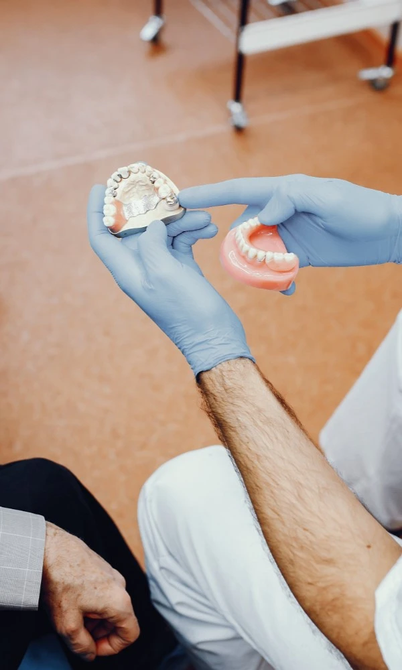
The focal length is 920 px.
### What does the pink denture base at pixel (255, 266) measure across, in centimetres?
6.4 cm

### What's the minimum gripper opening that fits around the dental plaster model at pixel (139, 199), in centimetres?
6.4 cm

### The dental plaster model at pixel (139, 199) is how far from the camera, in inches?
29.5 in

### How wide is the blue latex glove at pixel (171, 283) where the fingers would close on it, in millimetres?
83 mm

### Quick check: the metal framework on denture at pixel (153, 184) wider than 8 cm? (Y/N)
N

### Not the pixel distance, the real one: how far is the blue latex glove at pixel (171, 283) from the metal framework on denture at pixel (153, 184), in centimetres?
10.1 cm

